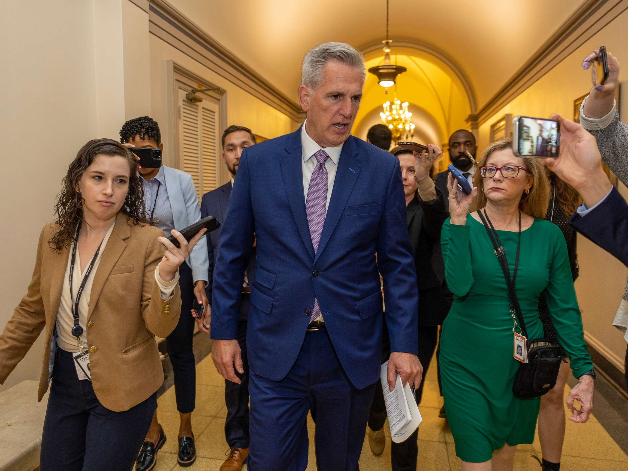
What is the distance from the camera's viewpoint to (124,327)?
5.67ft

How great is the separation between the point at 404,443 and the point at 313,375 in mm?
987

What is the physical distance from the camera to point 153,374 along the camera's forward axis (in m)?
1.83

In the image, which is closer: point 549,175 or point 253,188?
point 253,188

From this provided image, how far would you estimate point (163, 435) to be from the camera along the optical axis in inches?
120

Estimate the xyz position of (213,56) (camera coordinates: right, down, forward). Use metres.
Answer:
(-1.31, -2.34, 6.08)

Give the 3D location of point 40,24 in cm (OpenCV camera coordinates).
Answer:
(-199, -153, 336)

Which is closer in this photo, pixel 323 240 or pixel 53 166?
pixel 323 240

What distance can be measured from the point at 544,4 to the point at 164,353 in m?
6.19

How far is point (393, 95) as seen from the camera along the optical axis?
20.2 metres

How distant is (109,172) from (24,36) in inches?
87.1

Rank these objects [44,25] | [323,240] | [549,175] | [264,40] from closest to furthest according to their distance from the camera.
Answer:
[323,240] < [549,175] < [44,25] < [264,40]

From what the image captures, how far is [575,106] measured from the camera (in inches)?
211

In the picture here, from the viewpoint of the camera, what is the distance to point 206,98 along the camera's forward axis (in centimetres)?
594

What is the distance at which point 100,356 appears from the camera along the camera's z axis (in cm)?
168

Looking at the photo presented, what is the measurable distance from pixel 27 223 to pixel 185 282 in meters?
1.30

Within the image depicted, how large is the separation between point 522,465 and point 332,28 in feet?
27.3

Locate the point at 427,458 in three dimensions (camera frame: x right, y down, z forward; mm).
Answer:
(719, 1410, 2978)

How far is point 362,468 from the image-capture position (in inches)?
113

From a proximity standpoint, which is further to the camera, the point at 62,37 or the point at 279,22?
the point at 279,22

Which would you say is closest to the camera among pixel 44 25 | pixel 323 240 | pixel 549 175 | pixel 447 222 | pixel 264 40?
pixel 323 240

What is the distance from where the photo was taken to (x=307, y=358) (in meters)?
1.75

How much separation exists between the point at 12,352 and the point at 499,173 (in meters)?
2.13
